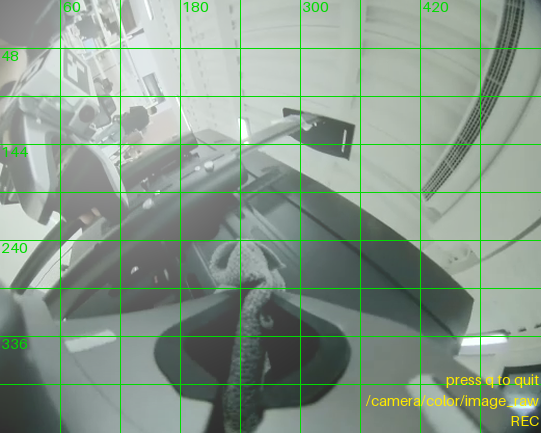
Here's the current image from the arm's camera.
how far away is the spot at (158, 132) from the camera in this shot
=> 4.08 m
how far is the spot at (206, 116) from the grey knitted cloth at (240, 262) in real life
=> 4.42 m
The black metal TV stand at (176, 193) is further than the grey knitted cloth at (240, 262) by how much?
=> 0.08 m
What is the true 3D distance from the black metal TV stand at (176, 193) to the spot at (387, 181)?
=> 1.73 m
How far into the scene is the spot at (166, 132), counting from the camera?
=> 4.23 m
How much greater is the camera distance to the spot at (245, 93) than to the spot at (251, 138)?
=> 1.71 m
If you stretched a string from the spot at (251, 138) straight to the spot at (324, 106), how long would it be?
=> 1.50 m
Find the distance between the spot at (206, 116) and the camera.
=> 3.35 m
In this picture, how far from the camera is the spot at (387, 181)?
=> 1.32 m
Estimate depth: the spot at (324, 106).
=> 1.35 m
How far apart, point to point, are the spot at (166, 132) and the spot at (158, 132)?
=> 0.28 m
